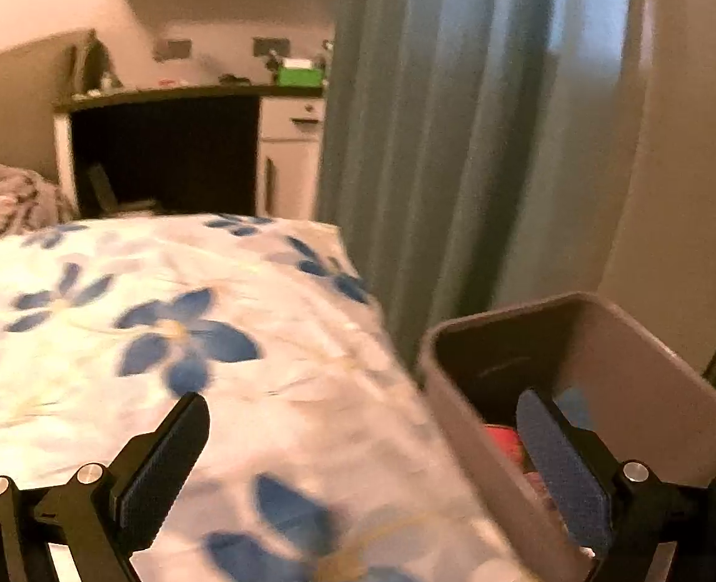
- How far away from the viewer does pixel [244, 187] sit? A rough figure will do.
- roughly 4 ft
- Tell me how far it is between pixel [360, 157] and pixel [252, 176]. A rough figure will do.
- roughly 2 ft
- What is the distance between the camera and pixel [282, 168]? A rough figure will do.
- roughly 4 ft
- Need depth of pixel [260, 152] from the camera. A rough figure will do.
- roughly 4 ft
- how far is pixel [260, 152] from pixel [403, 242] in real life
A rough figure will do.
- roughly 2 ft
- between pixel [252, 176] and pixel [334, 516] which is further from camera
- pixel [252, 176]
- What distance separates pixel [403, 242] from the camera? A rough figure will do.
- roughly 3 ft
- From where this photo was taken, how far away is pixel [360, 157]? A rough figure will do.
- roughly 3 ft
